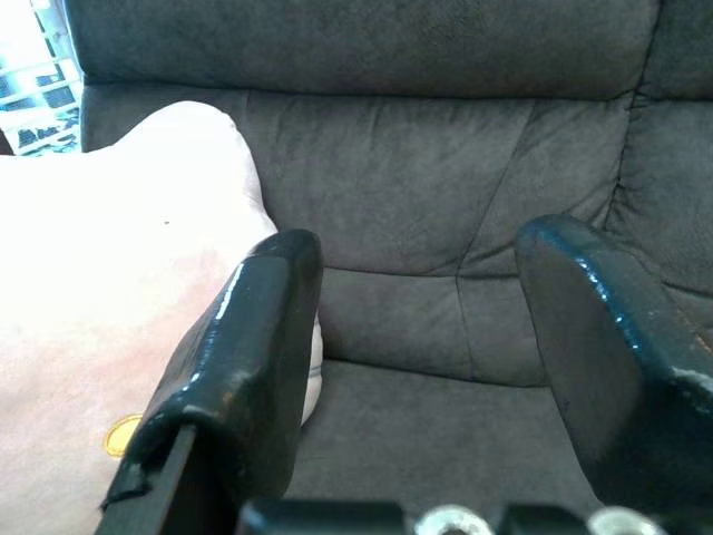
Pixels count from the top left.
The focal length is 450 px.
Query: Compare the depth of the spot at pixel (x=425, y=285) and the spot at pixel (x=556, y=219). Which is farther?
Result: The spot at pixel (x=425, y=285)
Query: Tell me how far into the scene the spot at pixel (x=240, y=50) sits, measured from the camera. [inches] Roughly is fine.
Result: 19 inches
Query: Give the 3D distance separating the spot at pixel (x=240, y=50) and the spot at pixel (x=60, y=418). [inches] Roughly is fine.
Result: 16 inches
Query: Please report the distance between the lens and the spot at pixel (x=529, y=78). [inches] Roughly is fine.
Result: 18 inches
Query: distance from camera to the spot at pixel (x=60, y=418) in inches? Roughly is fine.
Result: 11 inches
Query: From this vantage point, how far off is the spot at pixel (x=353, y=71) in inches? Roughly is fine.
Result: 19 inches
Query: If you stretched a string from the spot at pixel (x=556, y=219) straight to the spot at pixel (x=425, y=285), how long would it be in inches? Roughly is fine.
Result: 17 inches
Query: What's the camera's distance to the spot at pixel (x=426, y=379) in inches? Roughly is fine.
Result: 21 inches
